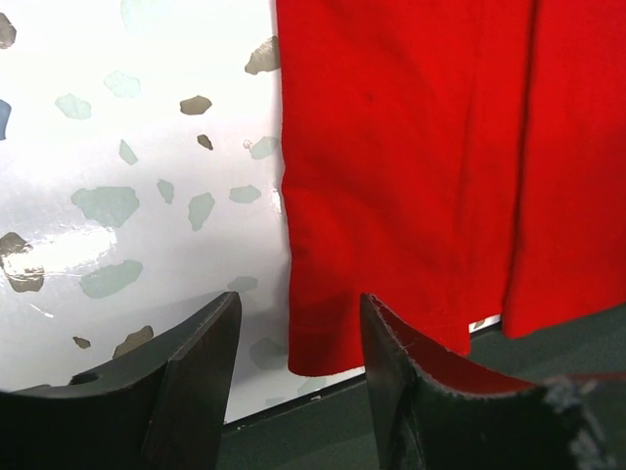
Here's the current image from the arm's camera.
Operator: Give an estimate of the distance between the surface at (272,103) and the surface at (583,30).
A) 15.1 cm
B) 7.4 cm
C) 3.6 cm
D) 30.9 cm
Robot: A
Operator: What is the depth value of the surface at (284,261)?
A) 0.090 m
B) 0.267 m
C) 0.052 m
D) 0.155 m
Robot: D
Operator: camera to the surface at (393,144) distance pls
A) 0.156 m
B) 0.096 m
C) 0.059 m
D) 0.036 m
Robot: A
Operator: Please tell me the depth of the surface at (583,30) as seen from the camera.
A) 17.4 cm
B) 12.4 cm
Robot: A
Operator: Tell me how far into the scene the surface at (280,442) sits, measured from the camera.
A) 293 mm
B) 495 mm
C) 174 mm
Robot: C
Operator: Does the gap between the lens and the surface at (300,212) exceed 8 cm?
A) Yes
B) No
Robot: A
